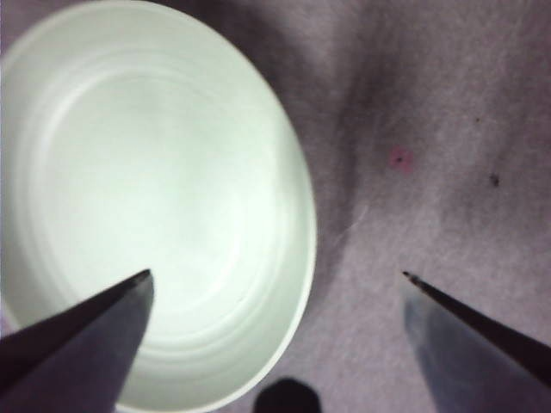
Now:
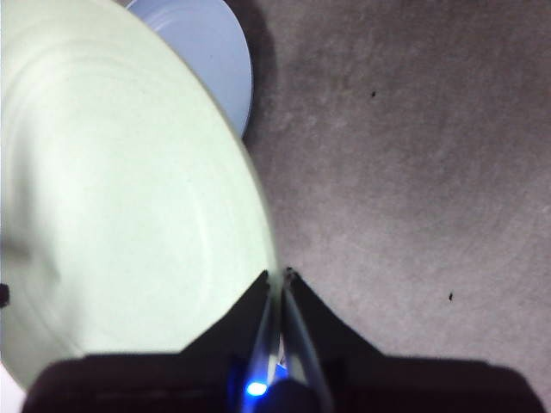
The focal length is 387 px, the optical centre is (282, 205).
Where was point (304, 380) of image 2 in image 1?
on the gripper
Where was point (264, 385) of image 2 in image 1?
moved
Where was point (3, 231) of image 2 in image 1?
out of view
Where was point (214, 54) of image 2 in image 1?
out of view
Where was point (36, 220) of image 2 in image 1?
out of view
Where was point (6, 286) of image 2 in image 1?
out of view
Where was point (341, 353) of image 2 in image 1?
on the gripper
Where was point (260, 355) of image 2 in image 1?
on the gripper
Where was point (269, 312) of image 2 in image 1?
on the gripper
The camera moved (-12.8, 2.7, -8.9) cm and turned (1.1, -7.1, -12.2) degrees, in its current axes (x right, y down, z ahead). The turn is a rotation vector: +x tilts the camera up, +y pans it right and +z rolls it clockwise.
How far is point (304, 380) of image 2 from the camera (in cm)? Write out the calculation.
Same point in image 1: it moves with the camera, so can't triangulate
Depth ≈ 9.1 cm
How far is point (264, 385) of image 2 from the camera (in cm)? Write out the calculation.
Same point in image 1: it moved, so can't triangulate
Depth ≈ 10.3 cm
